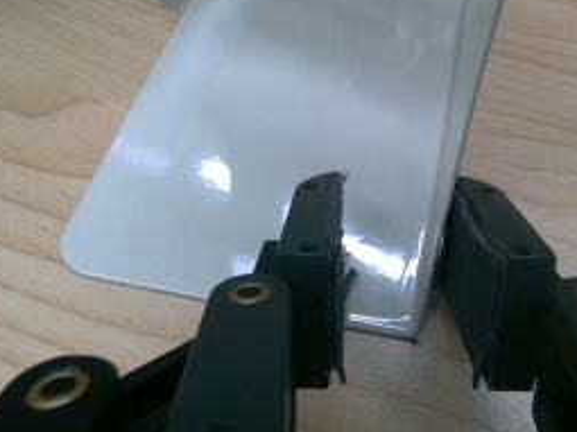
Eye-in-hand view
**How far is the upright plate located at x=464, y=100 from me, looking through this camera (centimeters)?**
12.2

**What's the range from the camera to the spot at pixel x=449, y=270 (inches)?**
3.5

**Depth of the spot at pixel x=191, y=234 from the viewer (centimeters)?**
10.7

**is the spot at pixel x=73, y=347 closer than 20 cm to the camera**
Yep.

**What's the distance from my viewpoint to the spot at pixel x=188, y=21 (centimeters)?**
15.4

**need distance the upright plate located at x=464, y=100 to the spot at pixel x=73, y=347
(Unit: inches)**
4.3

